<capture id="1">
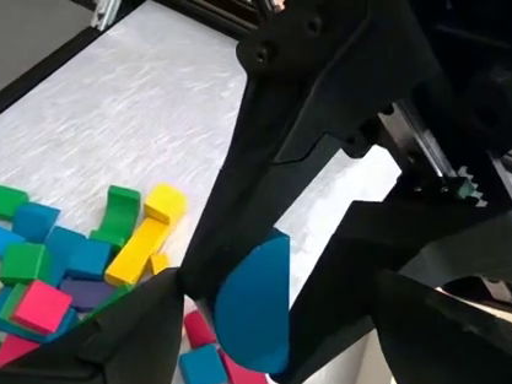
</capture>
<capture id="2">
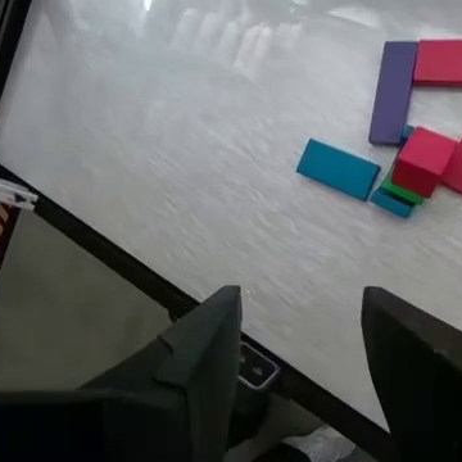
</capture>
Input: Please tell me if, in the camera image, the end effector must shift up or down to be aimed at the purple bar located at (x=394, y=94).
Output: up
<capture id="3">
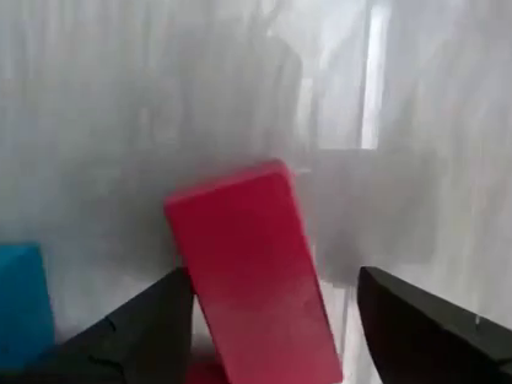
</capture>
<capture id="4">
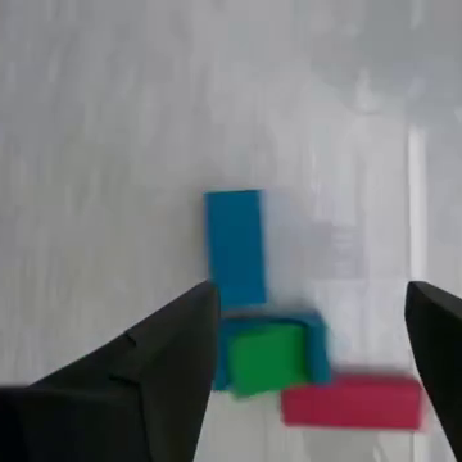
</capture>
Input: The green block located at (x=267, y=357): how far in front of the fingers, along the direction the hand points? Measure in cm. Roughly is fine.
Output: 7 cm
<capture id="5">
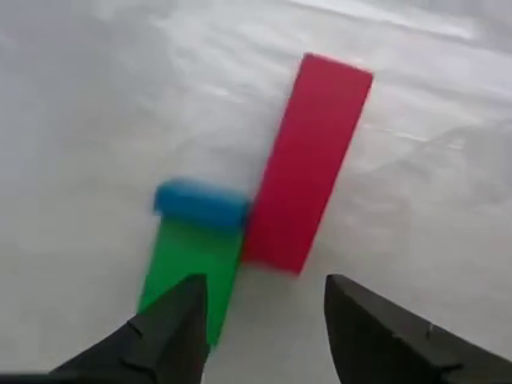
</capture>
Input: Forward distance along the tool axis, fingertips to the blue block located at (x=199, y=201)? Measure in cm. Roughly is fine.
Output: 3 cm
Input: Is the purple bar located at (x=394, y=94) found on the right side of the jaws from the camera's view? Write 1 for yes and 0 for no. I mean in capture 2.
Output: 1
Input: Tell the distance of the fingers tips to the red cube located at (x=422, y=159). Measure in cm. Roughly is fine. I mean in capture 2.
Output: 19 cm
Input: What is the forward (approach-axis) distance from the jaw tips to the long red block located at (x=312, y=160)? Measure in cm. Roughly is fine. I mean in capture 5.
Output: 4 cm
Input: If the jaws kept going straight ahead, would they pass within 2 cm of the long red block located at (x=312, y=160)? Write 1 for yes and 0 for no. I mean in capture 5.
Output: 0
